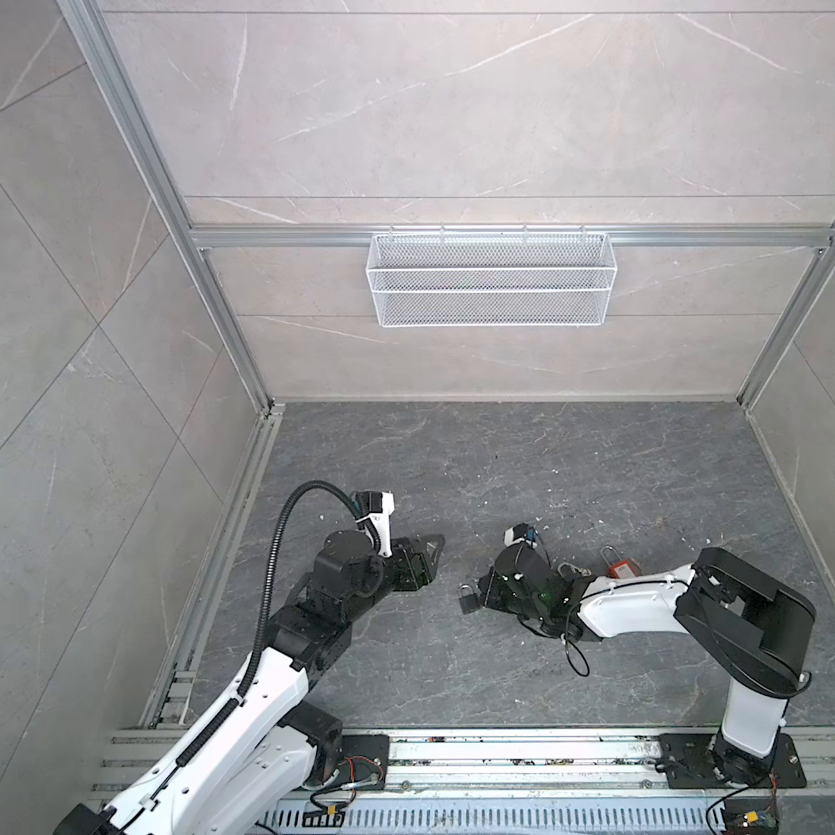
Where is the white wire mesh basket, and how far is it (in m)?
(417, 287), 1.023 m
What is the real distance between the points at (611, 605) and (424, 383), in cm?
77.8
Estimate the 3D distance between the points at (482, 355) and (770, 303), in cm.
62.3
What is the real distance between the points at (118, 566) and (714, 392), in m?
1.282
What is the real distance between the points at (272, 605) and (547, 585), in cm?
36.2
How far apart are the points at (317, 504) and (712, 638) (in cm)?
80.2
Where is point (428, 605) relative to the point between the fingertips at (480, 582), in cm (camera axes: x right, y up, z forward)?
-9.3, -3.9, -0.9
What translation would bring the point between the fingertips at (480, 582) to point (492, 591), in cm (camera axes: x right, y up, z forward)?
2.1, 1.4, -10.3
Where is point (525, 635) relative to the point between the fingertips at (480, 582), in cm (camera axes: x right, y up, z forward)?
7.8, -8.1, -3.9
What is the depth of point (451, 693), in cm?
81.4
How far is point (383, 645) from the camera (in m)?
0.866
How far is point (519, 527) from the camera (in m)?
0.872
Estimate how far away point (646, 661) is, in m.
0.848
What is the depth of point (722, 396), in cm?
127.1
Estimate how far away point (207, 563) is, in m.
1.015
